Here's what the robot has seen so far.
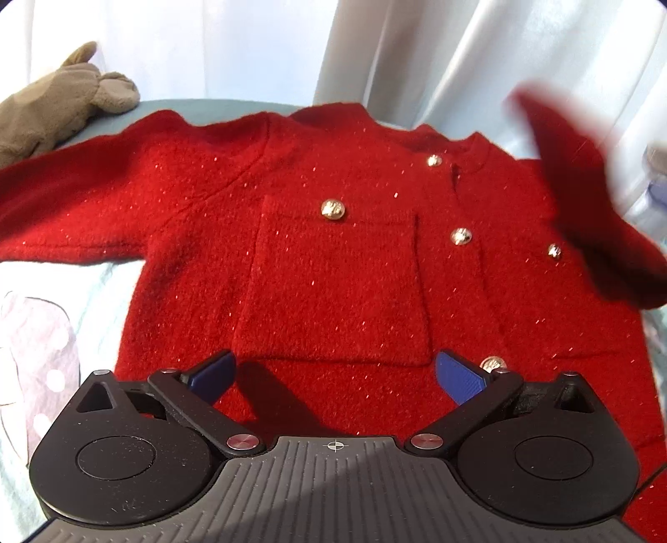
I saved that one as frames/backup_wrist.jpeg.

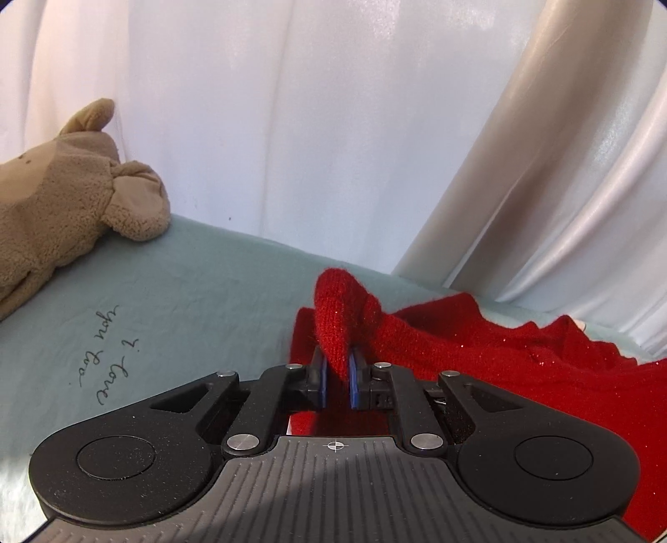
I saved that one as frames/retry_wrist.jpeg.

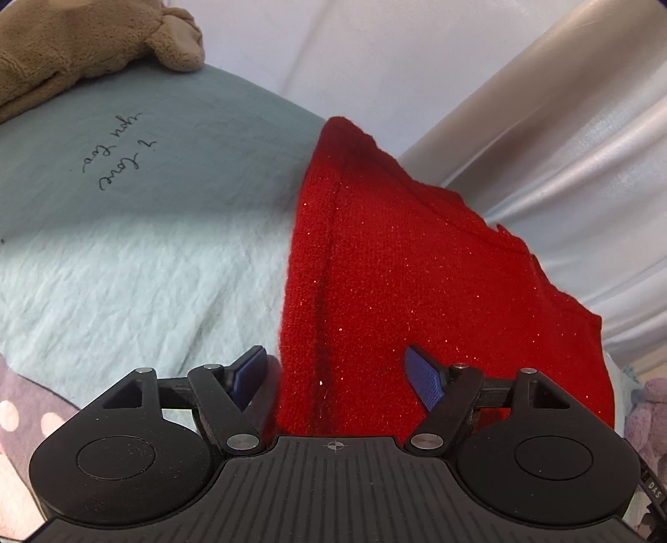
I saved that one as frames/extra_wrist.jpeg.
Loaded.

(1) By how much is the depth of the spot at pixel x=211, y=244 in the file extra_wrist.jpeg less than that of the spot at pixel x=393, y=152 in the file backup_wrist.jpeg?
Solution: 11.3 centimetres
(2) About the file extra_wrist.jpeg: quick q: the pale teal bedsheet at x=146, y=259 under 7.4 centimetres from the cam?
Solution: no
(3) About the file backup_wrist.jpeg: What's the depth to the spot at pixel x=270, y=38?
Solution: 32.8 centimetres
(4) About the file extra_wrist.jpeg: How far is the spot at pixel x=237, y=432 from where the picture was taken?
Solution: 6.4 centimetres
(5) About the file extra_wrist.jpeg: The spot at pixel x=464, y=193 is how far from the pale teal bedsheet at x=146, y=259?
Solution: 38.0 centimetres
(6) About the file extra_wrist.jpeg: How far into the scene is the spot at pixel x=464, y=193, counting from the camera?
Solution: 38.9 centimetres
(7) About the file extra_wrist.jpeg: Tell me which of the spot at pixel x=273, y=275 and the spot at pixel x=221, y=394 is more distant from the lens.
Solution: the spot at pixel x=273, y=275
